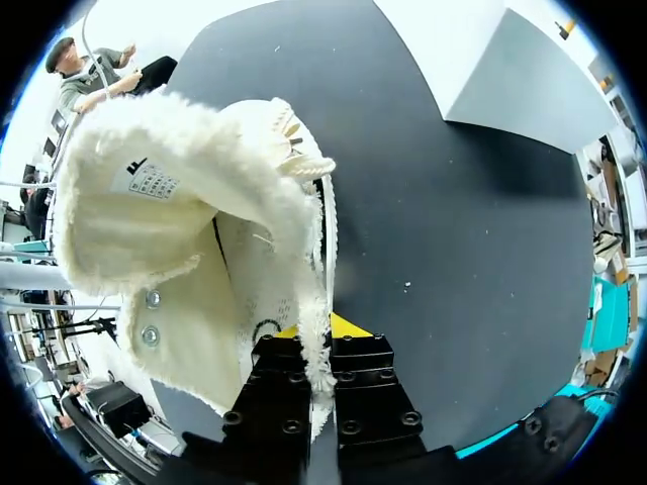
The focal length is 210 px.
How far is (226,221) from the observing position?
14.6cm

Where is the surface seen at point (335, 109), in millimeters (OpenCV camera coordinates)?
(9, -120, 169)

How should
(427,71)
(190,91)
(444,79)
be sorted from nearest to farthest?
(444,79) → (427,71) → (190,91)

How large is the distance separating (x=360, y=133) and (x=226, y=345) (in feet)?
0.661

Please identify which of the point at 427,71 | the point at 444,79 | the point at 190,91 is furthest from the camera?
the point at 190,91

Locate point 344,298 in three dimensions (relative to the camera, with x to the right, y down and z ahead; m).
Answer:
(0.014, 0.043, 0.155)

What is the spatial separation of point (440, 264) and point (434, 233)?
0.024 m

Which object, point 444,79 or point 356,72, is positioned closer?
point 444,79

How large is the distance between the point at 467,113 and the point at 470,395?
10.77 inches

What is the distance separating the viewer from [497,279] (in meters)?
0.142

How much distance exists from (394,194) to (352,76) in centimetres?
13.7

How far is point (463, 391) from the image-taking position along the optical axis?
134 mm

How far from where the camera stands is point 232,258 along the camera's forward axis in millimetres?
145

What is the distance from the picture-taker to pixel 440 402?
13.6 cm

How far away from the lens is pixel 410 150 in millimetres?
160

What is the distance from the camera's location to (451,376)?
13.8 cm

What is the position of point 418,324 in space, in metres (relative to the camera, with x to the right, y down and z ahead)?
(0.073, 0.067, 0.148)

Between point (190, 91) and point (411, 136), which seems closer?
point (411, 136)

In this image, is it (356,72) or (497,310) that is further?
(356,72)

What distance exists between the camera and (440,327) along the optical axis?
145 mm

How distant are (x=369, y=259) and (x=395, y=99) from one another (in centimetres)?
15.4

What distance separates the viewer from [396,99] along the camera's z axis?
165 mm

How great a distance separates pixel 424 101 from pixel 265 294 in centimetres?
22.4
